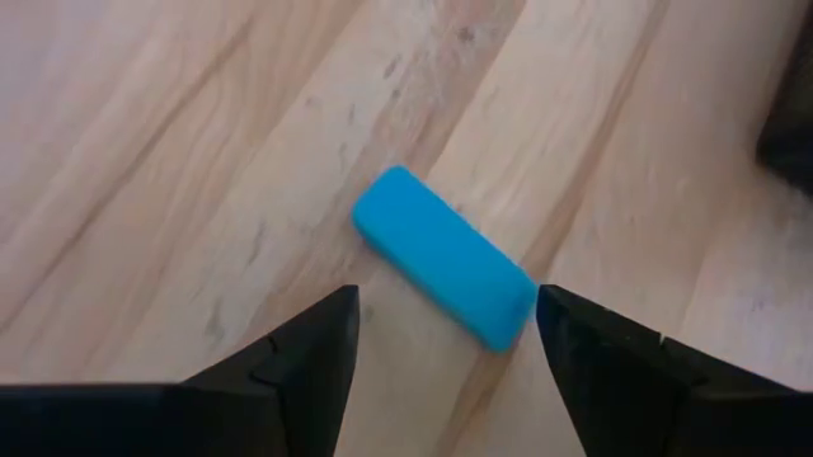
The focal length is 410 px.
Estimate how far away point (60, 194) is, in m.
0.107
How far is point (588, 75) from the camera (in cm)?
13.8
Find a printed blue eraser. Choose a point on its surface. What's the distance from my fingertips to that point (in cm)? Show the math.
Where the fingertips would meet: at (447, 300), depth ≈ 10.9 cm
Printed blue eraser: at (413, 229), depth ≈ 11.0 cm
Ahead = object depth - fingertip depth = 11.0 - 10.9 = 0.1 cm
Right of the fingertips ≈ -0.9 cm
Down from the fingertips ≈ -1.9 cm
Distance = √(ahead² + right² + down²) = √(0.1² + (-0.9)² + (-1.9)²) = 2.1 cm
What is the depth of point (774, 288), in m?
0.135
